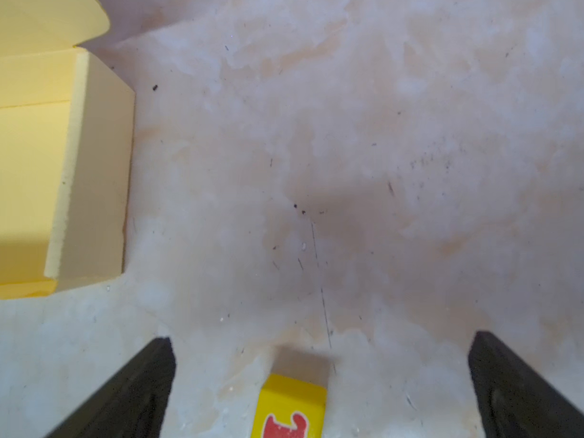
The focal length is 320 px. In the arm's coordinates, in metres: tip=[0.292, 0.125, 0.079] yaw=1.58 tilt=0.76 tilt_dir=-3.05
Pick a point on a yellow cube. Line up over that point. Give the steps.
Yellow cube: pixel (290, 425)
Going straight down, the gripper lands at: (325, 325)
Gap right in the picture ≈ -0.014 m
Gap up in the picture ≈ -0.034 m
Picture right, in the arm's axes = (cos(yaw), sin(yaw)) = (cos(1.58), sin(1.58)) = (-0.009, 1.000)
Picture up, in the arm's axes = (-sin(yaw), cos(yaw)) = (-1.000, -0.009)
Move = gap right × picture right + gap up × picture up = -0.014 × (-0.009, 1.000) + (-0.034) × (-1.000, -0.009) = (0.034, -0.014) m
Target = tip + move = (0.292, 0.125) + (0.034, -0.014) = (0.326, 0.111) m
Distance to move = √(0.034² + (-0.014)²) = 0.037 m
Already lined up (within 0.02 m)? 0.037 ≥ 0.02, so no
